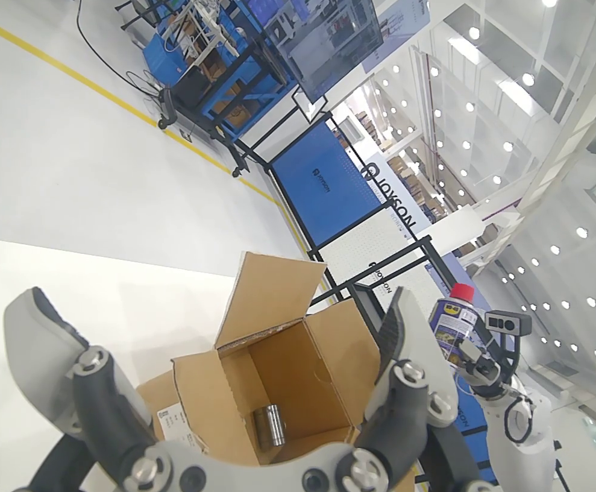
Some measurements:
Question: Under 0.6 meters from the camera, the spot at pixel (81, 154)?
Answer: no

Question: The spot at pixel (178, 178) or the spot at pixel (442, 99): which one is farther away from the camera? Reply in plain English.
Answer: The spot at pixel (442, 99) is the farther one.

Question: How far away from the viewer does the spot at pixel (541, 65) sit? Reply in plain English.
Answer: Estimated at 4.28 meters.

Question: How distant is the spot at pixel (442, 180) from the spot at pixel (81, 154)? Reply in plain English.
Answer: It comes to 6.57 meters.

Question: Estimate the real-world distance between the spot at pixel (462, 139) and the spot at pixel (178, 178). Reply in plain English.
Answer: Around 5.85 meters.

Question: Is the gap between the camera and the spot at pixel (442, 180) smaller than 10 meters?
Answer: yes

